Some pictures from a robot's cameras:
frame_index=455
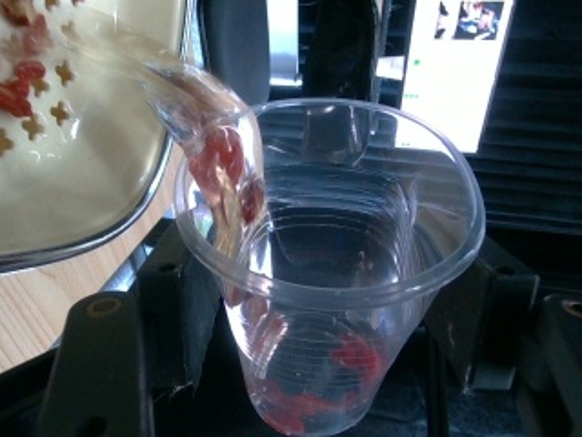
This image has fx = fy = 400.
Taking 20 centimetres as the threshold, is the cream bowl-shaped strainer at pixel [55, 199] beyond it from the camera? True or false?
False
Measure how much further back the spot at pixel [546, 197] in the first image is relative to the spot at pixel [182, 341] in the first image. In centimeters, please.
243.9 centimetres
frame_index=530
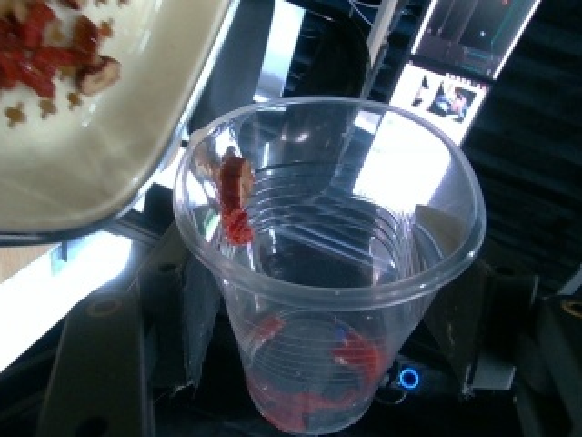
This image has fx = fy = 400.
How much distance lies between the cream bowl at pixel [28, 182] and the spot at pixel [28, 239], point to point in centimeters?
2.8 centimetres
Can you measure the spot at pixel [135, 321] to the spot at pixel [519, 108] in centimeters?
248.2 centimetres
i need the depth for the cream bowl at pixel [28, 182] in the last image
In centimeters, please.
10.7 centimetres
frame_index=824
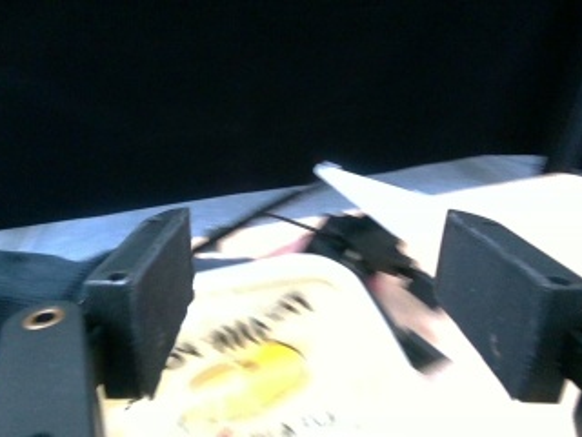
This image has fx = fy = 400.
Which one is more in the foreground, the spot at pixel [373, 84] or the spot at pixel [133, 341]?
The spot at pixel [133, 341]
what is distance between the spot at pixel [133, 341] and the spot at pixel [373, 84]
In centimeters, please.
122.7 centimetres
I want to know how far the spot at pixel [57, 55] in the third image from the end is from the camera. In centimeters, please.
11.4 centimetres
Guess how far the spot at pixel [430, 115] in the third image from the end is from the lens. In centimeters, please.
195.6 centimetres
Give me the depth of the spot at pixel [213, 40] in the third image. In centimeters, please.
102.7 centimetres
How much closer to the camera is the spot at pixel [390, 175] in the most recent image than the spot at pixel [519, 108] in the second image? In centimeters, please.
71.9 centimetres
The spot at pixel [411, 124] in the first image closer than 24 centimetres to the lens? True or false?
True
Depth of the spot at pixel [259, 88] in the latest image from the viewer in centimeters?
112.7 centimetres
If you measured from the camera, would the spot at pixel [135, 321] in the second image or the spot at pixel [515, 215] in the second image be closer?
The spot at pixel [135, 321] in the second image
